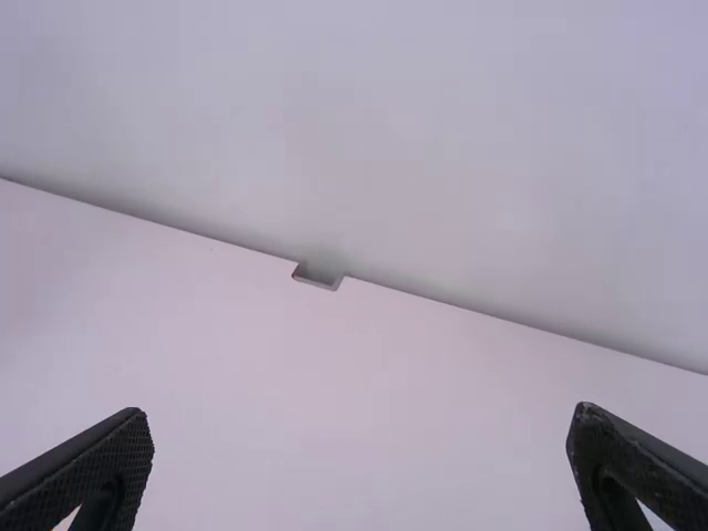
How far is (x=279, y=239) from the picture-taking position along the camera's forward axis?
2.008 ft

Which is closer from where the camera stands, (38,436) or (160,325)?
(38,436)

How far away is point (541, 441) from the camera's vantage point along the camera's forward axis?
0.429 metres

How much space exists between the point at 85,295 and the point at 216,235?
19.2cm

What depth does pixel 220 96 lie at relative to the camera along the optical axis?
0.495m

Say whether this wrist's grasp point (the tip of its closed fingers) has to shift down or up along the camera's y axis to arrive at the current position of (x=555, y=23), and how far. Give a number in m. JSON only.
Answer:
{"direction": "up", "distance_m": 0.236}

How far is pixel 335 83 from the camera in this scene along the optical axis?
1.445 ft

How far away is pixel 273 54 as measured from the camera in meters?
0.442

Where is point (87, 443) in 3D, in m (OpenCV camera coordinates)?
(-0.047, 0.030, 0.075)

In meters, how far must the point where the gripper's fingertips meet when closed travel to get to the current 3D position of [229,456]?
0.359

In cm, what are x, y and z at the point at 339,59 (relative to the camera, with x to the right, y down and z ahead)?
(-1.6, -20.7, 42.4)

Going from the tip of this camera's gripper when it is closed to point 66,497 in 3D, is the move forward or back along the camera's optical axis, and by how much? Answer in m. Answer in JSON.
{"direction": "back", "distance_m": 0.026}

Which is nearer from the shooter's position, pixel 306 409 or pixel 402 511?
pixel 402 511

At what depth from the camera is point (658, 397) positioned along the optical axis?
1.548 ft

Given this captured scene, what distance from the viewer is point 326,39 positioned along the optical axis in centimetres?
41.5

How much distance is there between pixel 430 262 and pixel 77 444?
49.7cm

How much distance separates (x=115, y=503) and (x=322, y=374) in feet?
1.297

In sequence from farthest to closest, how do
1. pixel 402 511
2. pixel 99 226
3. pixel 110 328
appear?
pixel 99 226 > pixel 110 328 > pixel 402 511

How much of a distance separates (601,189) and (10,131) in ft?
2.660

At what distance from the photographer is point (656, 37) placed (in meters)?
0.333

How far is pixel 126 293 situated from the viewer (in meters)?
0.537

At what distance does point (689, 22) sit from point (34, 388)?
2.185ft

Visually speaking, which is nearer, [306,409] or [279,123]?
[306,409]

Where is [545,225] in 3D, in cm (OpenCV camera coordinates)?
(20.4, -4.9, 46.3)

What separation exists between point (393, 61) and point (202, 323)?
353 millimetres

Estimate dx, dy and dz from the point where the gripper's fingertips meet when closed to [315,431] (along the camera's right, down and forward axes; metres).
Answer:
(-0.040, 0.123, 0.330)

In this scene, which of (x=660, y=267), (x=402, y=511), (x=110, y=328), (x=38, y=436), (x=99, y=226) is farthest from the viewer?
(x=99, y=226)
